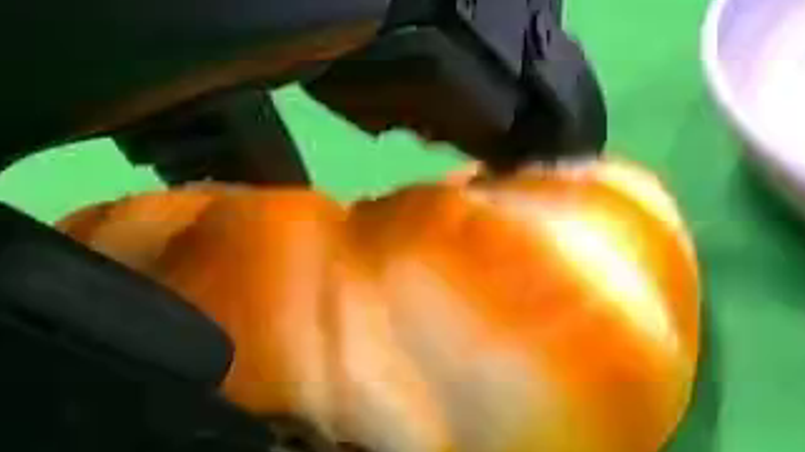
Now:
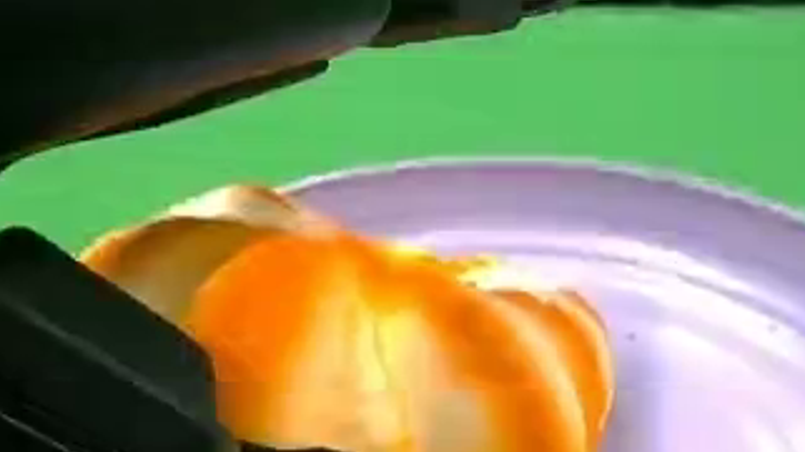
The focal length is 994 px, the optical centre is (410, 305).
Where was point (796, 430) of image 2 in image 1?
out of view
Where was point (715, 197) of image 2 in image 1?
out of view
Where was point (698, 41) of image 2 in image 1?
out of view
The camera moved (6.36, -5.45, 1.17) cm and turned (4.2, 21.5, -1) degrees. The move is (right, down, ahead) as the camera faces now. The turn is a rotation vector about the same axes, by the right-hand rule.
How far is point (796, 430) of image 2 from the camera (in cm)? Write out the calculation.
In image 1: out of view, so can't triangulate
Estimated depth ≈ 19.8 cm
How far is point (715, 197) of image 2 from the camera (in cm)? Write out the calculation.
In image 1: out of view, so can't triangulate
Estimated depth ≈ 24.2 cm
